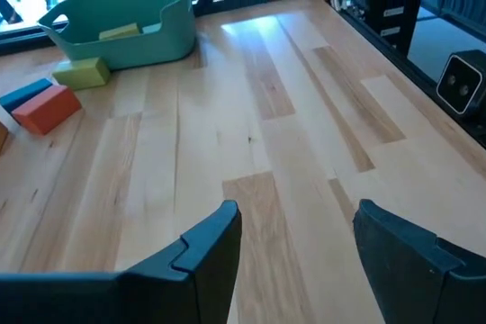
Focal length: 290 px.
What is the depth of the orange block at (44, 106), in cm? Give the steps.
True size ≈ 4.1 cm
Endpoints: (37, 95), (57, 125)
Apparent size = √((57 - 37)² + (125 - 95)²) = 36 px
Depth = focal length · true size / apparent size = 290 · 4.1 / 36 = 33.0 cm
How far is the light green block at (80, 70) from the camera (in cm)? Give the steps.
True size ≈ 3.8 cm
Endpoints: (79, 60), (83, 88)
Apparent size = √((83 - 79)² + (88 - 60)²) = 28 px
Depth = focal length · true size / apparent size = 290 · 3.8 / 28 = 39.4 cm
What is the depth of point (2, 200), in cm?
28.1
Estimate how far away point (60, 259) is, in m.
0.228
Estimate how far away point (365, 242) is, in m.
0.094
